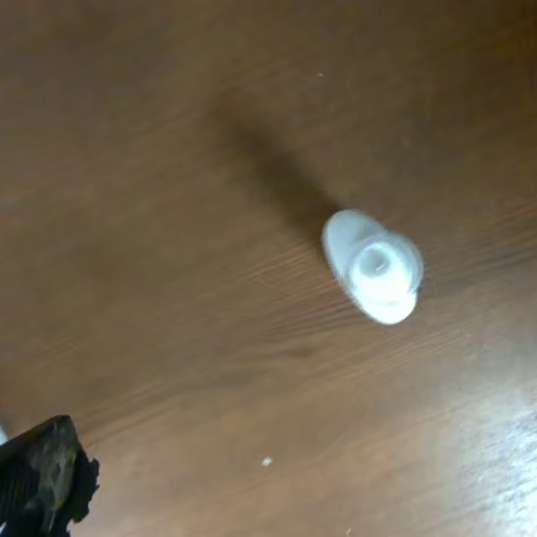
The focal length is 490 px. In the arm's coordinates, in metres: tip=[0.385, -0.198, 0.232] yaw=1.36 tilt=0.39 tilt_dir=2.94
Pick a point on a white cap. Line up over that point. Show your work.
White cap: at (373, 258)
Going straight down, the gripper lands at: (314, 304)
Offset right in the picture ≈ 0.025 m
Offset up in the picture ≈ 0.034 m
Picture right, in the arm's axes = (cos(yaw), sin(yaw)) = (cos(1.36), sin(1.36)) = (0.209, 0.978)
Picture up, in the arm's axes = (-sin(yaw), cos(yaw)) = (-0.978, 0.209)
Move = offset right × picture right + offset up × picture up = 0.025 × (0.209, 0.978) + 0.034 × (-0.978, 0.209) = (-0.028, 0.032) m
Target = tip + move = (0.385, -0.198) + (-0.028, 0.032) = (0.357, -0.166) m
Distance to move = √((-0.028)² + 0.032²) = 0.043 m
Lined up before the move (within 0.02 m)? 0.043 ≥ 0.02, so no
